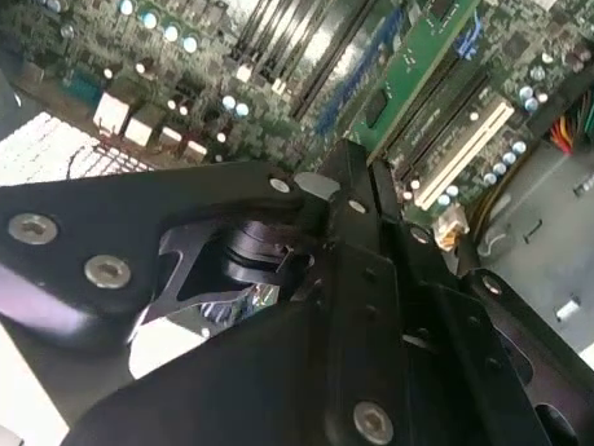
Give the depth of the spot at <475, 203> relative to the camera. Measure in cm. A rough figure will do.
approximately 34 centimeters
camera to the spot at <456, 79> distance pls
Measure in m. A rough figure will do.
approximately 0.30 meters
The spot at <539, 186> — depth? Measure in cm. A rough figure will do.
approximately 30 centimeters
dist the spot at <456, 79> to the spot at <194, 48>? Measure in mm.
approximately 157 millimeters
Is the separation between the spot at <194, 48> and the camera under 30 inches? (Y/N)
Y
